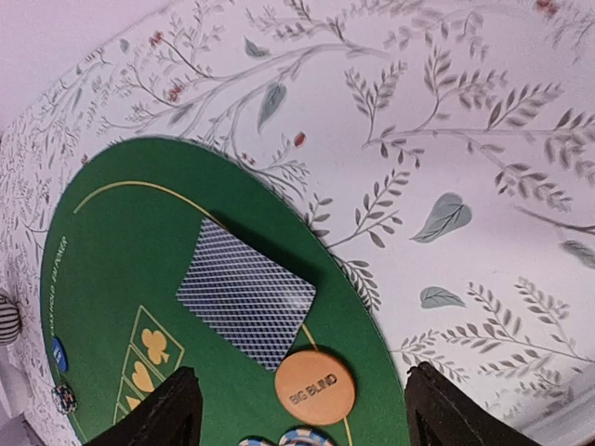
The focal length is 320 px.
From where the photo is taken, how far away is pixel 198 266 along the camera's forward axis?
196mm

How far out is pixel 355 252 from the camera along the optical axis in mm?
160

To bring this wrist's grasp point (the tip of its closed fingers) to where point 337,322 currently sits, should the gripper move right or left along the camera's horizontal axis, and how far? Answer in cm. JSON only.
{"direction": "right", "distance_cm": 1.9}

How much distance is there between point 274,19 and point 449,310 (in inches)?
8.07

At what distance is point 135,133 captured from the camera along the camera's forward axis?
23.6 cm

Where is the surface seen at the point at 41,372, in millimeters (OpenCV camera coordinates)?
(-430, 252, 364)

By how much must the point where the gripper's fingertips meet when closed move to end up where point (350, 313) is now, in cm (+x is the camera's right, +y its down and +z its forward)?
(2.5, -0.4, 6.5)

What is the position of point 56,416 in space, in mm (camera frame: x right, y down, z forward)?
(-413, 333, 355)

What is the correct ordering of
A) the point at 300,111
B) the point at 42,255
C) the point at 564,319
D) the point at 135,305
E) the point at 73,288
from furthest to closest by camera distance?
the point at 42,255
the point at 73,288
the point at 135,305
the point at 300,111
the point at 564,319

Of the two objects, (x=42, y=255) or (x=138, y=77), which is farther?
(x=42, y=255)

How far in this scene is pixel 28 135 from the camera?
0.379m

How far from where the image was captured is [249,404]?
0.599 feet

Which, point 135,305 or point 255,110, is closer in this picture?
point 255,110

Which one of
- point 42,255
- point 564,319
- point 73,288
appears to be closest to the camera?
point 564,319

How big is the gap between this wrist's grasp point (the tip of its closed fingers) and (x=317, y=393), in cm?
8.2

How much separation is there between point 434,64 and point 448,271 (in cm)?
10.6

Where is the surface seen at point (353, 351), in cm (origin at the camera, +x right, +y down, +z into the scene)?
(2.9, 6.9, 15.6)

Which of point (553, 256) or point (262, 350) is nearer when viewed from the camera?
point (553, 256)

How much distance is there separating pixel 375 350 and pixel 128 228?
0.676ft

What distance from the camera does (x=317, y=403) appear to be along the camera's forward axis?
161 millimetres

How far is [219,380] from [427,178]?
0.180 meters

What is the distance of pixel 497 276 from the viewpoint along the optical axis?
0.426 ft

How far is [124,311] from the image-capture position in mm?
237

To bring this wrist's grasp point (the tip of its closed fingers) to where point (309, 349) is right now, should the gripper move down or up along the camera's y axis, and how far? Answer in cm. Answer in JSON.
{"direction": "down", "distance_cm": 1.9}

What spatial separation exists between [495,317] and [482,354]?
0.066ft

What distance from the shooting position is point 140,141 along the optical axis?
0.231 m

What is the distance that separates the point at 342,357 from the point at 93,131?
0.308 metres
